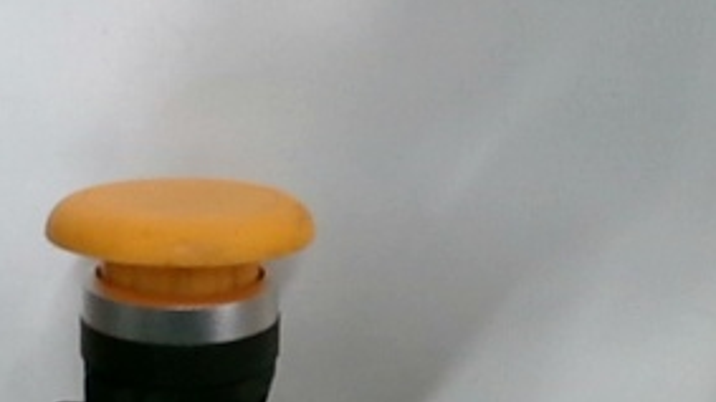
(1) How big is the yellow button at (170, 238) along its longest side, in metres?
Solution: 0.038 m
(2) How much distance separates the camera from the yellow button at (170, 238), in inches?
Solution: 5.3 in
